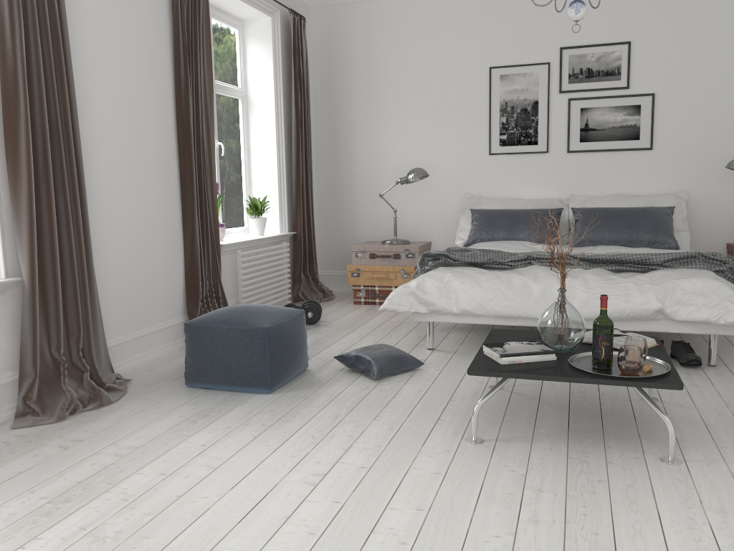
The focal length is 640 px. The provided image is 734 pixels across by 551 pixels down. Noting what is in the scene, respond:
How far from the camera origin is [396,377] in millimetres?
3614

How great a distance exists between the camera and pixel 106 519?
2101 mm

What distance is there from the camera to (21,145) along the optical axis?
2.98 metres

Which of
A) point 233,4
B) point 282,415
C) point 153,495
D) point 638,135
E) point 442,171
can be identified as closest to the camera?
point 153,495

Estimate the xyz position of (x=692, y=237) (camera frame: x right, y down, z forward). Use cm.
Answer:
(288, -33, 562)

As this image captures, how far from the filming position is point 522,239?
17.7 ft

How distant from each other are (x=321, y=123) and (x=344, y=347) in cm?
305

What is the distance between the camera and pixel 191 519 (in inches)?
82.4

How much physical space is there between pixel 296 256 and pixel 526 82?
8.80 ft

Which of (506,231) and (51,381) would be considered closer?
(51,381)

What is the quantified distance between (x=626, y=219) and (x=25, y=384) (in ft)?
14.6

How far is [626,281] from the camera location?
3725mm

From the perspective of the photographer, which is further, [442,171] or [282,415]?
[442,171]

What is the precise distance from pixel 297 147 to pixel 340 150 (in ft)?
2.26

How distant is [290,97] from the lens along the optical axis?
6.03 metres

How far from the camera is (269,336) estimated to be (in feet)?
10.9

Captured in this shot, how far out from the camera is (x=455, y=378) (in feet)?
11.7

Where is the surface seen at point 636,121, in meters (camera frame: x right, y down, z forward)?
(2.39, -1.36, 5.64)

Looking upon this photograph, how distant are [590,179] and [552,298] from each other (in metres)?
2.45

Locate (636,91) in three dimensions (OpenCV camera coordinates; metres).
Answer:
(2.38, -1.62, 5.61)

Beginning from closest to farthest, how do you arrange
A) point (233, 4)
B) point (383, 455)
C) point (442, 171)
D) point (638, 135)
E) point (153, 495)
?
point (153, 495)
point (383, 455)
point (233, 4)
point (638, 135)
point (442, 171)

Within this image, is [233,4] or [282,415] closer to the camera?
[282,415]

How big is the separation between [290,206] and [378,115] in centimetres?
129
